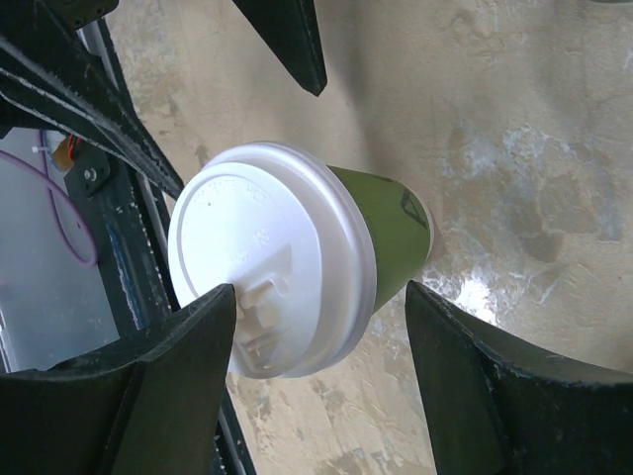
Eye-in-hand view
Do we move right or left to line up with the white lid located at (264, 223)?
left
